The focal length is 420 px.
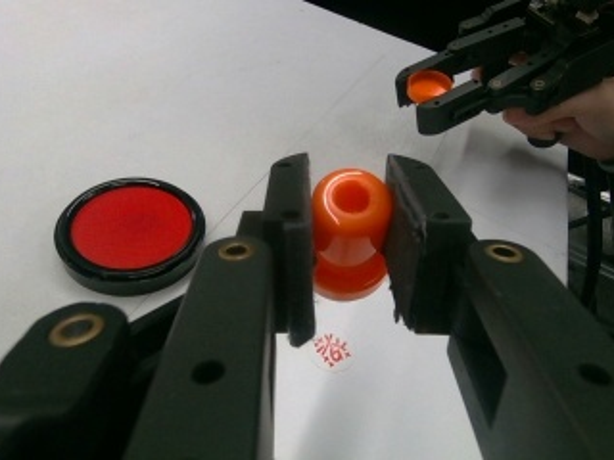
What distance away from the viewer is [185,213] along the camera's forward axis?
21.6cm

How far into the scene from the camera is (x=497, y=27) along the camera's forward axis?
261mm

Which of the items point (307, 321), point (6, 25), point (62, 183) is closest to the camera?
point (307, 321)

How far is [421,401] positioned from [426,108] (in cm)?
15.9

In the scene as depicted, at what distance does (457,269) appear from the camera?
0.08m

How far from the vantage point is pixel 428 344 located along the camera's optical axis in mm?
205

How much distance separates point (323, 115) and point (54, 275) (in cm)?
22.1

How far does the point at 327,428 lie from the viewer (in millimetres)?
168

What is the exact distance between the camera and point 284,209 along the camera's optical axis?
3.22 inches

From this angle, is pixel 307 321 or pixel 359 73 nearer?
pixel 307 321

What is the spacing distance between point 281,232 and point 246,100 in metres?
0.27

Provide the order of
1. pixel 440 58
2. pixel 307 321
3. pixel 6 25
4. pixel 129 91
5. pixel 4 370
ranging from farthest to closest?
pixel 6 25 → pixel 129 91 → pixel 440 58 → pixel 307 321 → pixel 4 370

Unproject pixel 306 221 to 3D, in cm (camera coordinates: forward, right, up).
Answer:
(7.9, 0.0, 0.2)

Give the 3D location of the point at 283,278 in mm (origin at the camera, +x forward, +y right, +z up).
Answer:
(80, -5, -9)

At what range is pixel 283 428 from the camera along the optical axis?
16.5cm

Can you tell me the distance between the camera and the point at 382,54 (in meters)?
0.44

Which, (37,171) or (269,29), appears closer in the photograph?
(37,171)

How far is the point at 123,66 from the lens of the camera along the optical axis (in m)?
0.32

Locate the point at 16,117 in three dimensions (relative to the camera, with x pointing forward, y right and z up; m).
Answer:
(0.258, -0.180, 0.069)

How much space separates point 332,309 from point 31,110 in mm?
229

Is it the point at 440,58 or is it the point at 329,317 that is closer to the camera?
the point at 329,317

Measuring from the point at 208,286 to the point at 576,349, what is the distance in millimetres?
52

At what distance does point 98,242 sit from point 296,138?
6.21 inches
